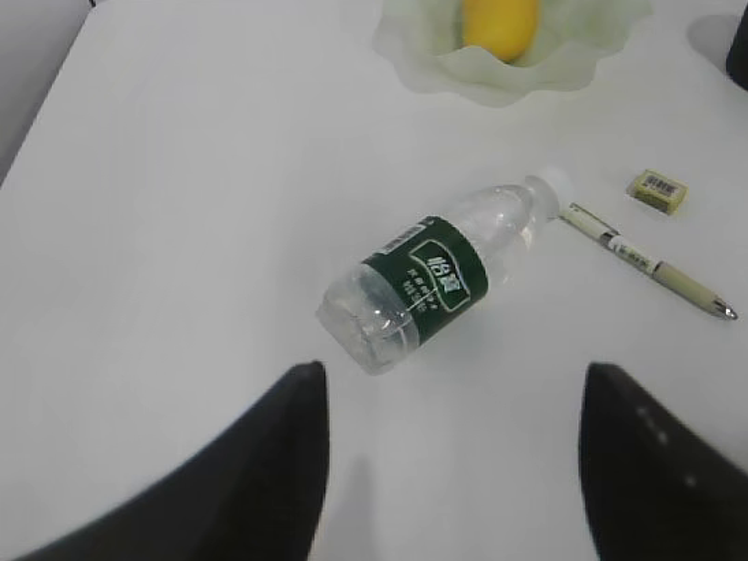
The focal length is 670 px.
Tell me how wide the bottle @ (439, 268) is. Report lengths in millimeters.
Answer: The bottle @ (439, 268) is approximately 56 millimeters in width.
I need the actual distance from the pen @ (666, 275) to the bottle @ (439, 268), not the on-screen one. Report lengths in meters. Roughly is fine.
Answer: Between the pen @ (666, 275) and the bottle @ (439, 268), the distance is 0.15 meters.
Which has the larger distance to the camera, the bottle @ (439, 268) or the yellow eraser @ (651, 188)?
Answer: When the bottle @ (439, 268) and the yellow eraser @ (651, 188) are compared by camera distance, the farther is the yellow eraser.
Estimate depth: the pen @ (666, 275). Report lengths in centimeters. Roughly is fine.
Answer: In camera coordinates, the pen @ (666, 275) has a depth of 43 centimeters.
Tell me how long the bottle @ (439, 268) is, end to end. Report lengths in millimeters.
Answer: The longest side of the bottle @ (439, 268) is approximately 176 millimeters.
